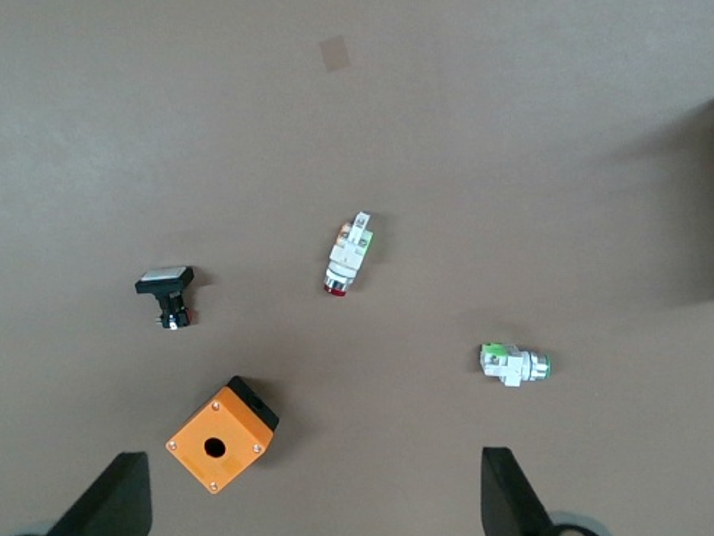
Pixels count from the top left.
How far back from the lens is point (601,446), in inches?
About 23.0 inches
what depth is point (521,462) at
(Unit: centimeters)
About 59.8 centimeters
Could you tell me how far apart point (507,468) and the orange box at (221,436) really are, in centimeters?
About 46.8 centimeters
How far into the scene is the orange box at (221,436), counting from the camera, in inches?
About 21.9 inches
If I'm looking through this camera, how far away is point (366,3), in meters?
About 0.517 meters
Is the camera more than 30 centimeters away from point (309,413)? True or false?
True
